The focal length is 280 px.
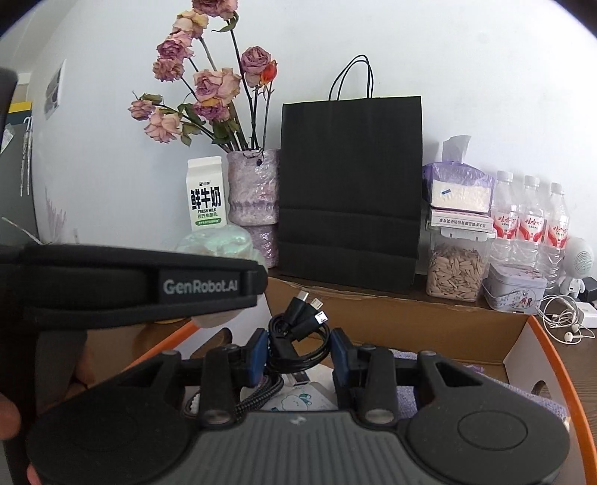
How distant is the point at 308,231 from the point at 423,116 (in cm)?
32.4

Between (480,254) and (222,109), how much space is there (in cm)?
48.8

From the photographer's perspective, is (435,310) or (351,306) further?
(351,306)

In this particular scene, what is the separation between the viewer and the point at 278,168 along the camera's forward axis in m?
0.504

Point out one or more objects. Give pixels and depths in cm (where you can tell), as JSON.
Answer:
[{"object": "white packet", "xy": [299, 401], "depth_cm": 18.4}, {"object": "braided cable", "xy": [261, 392]}, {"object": "bag", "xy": [218, 241]}]

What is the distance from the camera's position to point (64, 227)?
1239 millimetres

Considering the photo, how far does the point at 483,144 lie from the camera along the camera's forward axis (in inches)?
15.87

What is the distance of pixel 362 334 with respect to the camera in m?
0.309

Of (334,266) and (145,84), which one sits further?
(145,84)

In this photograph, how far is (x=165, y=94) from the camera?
651 mm

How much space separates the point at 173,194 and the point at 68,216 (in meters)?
1.050

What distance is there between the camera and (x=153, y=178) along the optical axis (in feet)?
2.532

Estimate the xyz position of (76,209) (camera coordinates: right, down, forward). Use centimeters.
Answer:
(-117.9, -32.0, 109.2)

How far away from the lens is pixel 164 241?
2.738ft

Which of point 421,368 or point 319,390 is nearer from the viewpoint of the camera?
point 421,368

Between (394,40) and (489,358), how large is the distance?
22.99 inches

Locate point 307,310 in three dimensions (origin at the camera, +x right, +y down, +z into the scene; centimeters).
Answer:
(0.4, 2.1, 14.5)

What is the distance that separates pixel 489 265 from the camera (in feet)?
1.328
